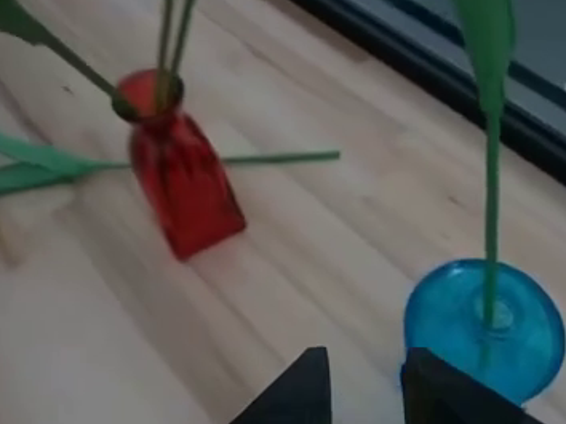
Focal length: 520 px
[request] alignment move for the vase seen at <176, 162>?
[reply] 9.2 cm left, then 1.5 cm up
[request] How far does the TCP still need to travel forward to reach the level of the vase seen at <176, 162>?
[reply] about 19.8 cm
